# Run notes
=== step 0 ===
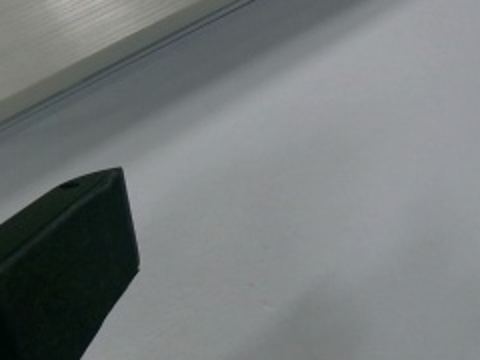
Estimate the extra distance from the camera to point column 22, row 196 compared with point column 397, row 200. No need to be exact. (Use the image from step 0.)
By about 3 centimetres.
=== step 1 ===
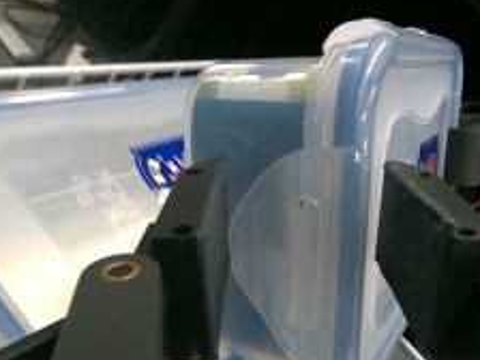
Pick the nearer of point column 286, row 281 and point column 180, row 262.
Should be point column 180, row 262.
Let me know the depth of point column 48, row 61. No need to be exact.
Approximately 171 centimetres.
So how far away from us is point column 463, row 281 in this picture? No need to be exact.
About 8 centimetres.
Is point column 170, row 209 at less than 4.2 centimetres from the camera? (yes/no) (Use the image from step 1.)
No.
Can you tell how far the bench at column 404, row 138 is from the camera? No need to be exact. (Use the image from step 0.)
18 centimetres from the camera.
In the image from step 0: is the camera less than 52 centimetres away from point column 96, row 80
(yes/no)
Yes.
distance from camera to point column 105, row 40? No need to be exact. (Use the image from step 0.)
Maybe 23 centimetres.
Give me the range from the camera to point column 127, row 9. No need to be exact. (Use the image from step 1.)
It's roughly 177 centimetres from the lens.
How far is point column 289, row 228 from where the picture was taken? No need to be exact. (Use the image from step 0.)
Maybe 16 centimetres.
